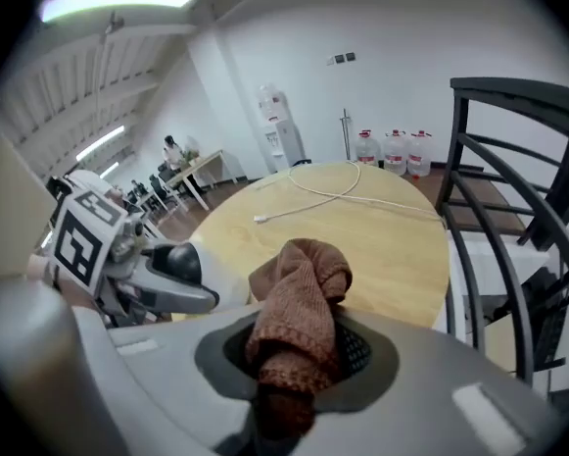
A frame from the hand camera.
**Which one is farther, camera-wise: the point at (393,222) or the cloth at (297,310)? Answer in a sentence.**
Of the two, the point at (393,222) and the cloth at (297,310), the farther is the point at (393,222).

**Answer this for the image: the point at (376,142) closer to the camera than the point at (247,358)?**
No.

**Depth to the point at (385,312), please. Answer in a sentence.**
The estimated depth of the point at (385,312) from the camera is 5.0 inches.

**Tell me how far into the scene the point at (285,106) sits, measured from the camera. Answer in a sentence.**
The scene depth at the point at (285,106) is 62.2 inches.

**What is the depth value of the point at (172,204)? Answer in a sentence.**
The point at (172,204) sits 133.3 inches from the camera.

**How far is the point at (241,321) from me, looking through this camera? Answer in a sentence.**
Relative to the camera, the point at (241,321) sits at a depth of 2.9 inches.

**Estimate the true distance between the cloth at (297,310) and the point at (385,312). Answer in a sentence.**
The estimated distance from the point at (385,312) to the cloth at (297,310) is 4.9 inches.

